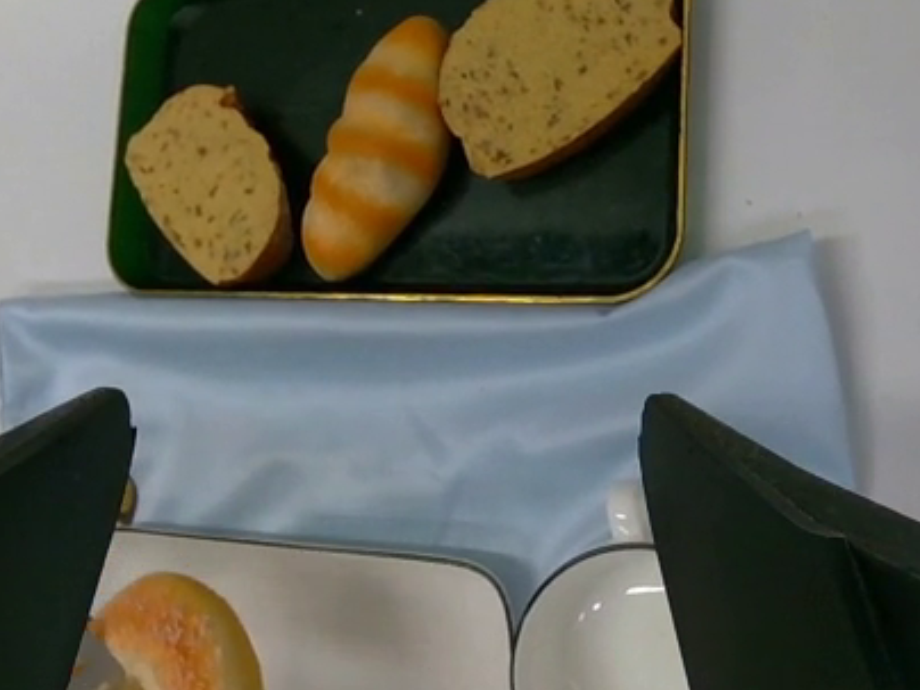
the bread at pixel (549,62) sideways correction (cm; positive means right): 6.2
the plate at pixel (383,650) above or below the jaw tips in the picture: below
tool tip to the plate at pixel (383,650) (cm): 29.6
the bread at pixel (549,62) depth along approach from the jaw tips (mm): 247
